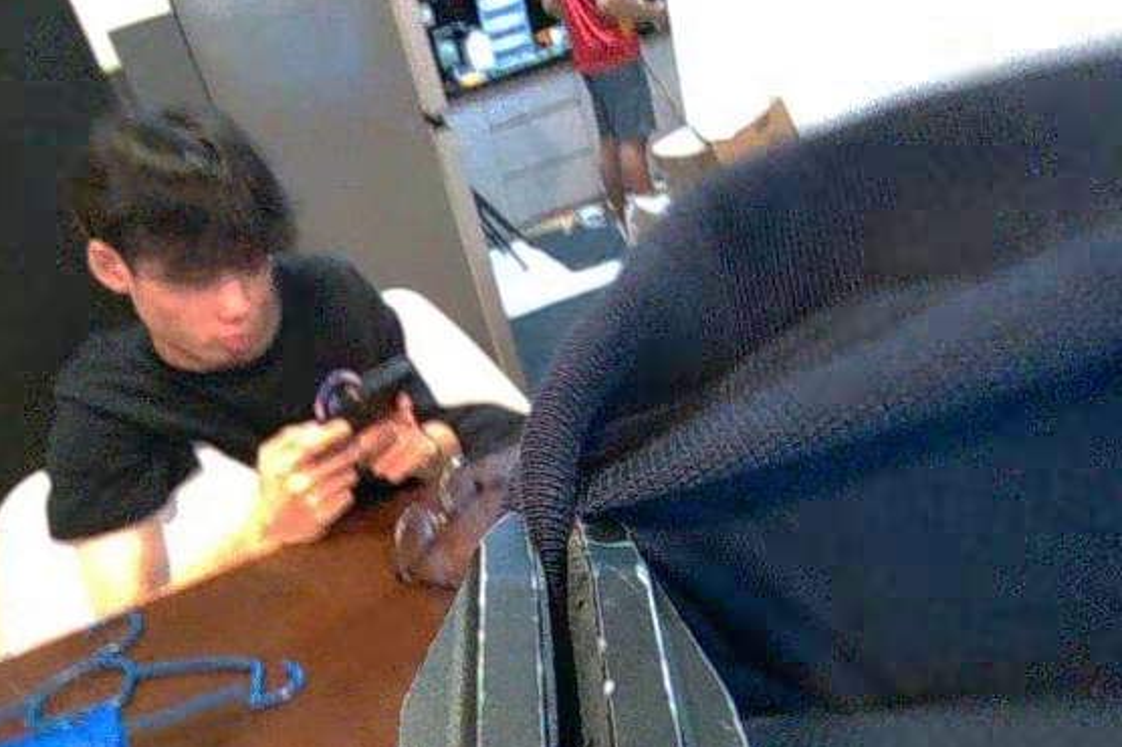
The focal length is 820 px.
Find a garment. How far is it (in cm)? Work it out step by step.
Pixel: (134, 414)
Edge pixels: (46, 464), (379, 295)
Size in the image = sqrt((379 - 46)^2 + (464 - 295)^2) = 373 px
Actual size ≈ 39.0 cm
Depth = focal length * actual size / size in the image = 820 * 39.0 / 373 = 85.7 cm
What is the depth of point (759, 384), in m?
0.107
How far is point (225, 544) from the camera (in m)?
0.748
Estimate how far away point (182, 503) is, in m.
0.848
